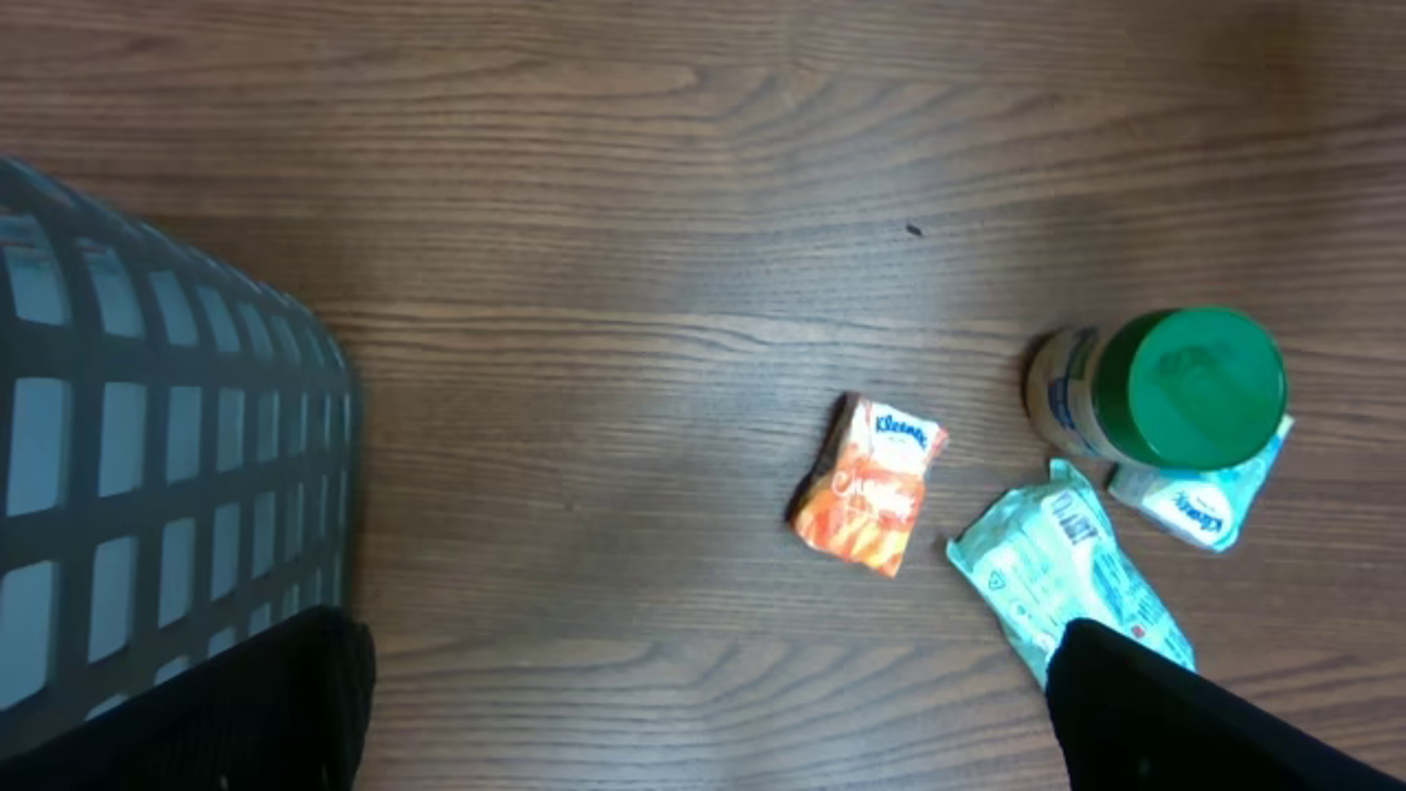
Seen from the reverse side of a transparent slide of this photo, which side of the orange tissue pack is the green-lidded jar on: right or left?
left
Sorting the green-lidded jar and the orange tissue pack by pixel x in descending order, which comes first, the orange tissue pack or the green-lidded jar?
the green-lidded jar
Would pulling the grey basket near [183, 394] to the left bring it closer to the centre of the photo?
no
